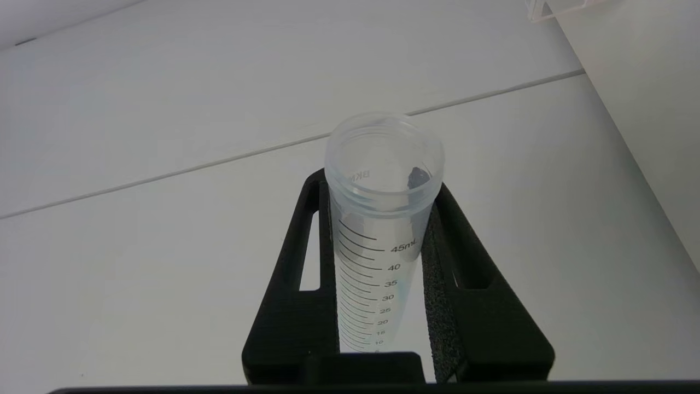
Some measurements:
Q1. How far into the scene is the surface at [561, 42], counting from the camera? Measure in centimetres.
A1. approx. 39.4 cm

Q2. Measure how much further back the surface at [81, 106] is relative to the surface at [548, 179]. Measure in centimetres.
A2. approx. 19.3 cm

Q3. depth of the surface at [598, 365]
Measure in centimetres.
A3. approx. 26.7 cm

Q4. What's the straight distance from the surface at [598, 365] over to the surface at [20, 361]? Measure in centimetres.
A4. approx. 57.4 cm

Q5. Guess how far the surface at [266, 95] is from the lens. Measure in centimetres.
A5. approx. 46.3 cm

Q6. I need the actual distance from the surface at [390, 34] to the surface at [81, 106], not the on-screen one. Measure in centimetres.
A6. approx. 47.0 cm

